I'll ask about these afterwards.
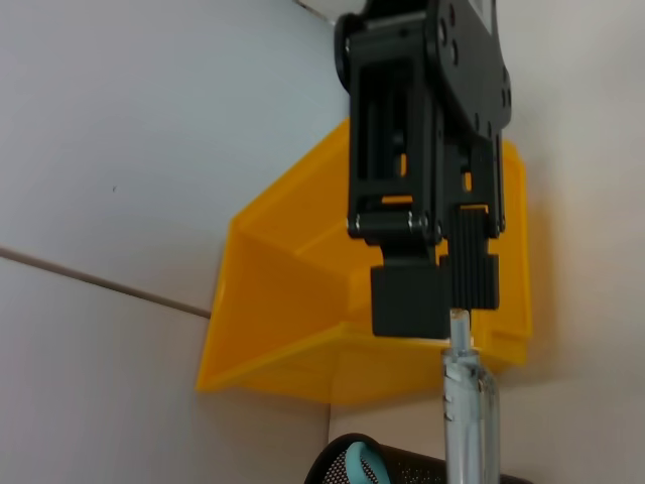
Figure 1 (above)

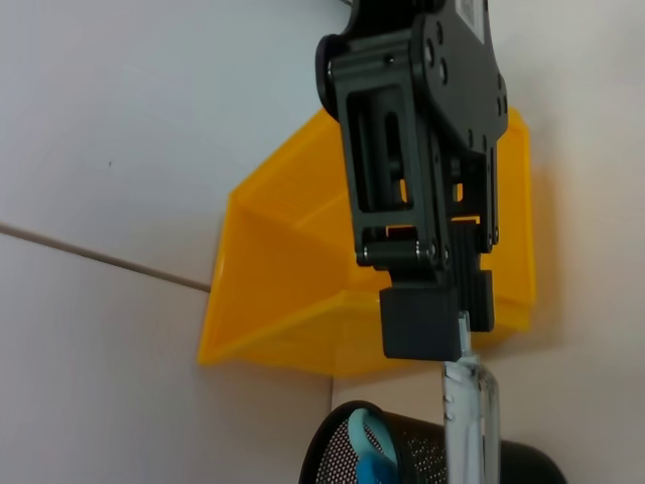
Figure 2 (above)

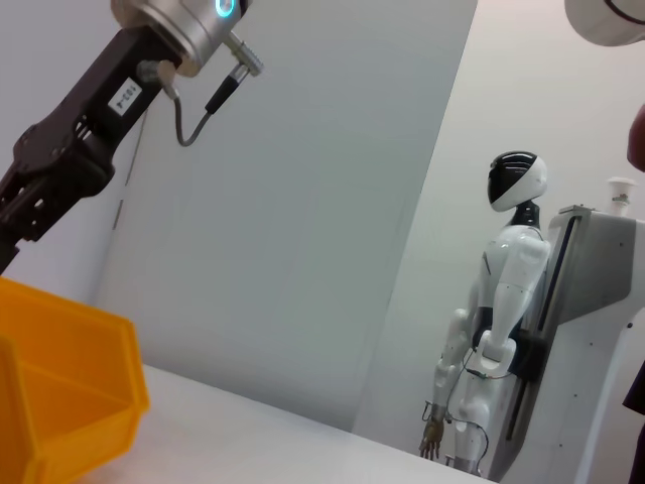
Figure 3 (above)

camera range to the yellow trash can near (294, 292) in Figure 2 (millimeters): 483
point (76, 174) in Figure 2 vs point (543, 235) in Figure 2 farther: point (76, 174) in Figure 2
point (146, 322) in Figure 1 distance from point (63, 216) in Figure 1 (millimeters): 98
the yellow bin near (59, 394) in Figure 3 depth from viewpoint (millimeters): 503
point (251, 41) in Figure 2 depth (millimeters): 626
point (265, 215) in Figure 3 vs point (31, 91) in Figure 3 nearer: point (31, 91) in Figure 3
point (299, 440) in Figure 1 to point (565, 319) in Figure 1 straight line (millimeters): 237
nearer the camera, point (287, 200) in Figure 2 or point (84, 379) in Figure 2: point (84, 379) in Figure 2
